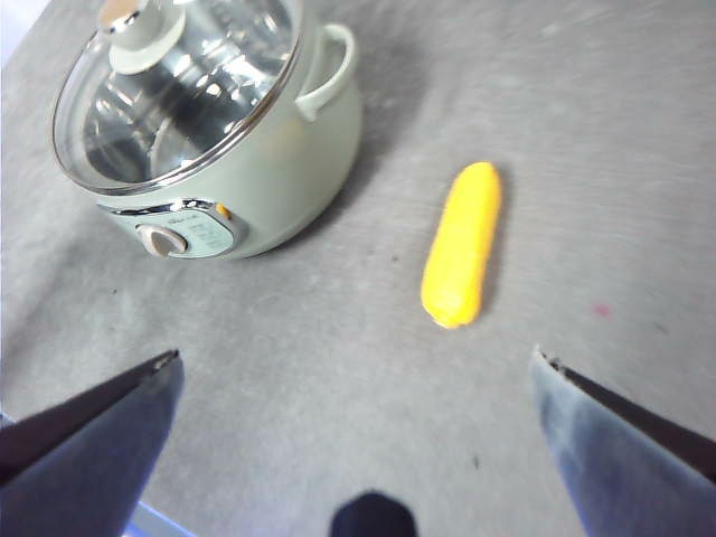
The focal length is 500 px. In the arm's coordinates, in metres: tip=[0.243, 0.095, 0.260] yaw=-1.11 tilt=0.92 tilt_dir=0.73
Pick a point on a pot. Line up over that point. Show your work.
Pot: at (207, 125)
Where the gripper would land: (490, 486)
Gap right in the picture ≈ -0.234 m
Gap up in the picture ≈ 0.332 m
Picture right, in the arm's axes = (cos(yaw), sin(yaw)) = (cos(-1.11), sin(-1.11)) = (0.445, -0.896)
Picture up, in the arm's axes = (-sin(yaw), cos(yaw)) = (0.896, 0.445)
Move = gap right · picture right + gap up · picture up = -0.234 · (0.445, -0.896) + 0.332 · (0.896, 0.445) = (0.193, 0.357) m
New position = tip + move = (0.243, 0.095) + (0.193, 0.357) = (0.436, 0.452) m
Distance to move = √(0.193² + 0.357²) = 0.406 m
Already lined up (within 0.02 m)? 0.406 ≥ 0.02, so no
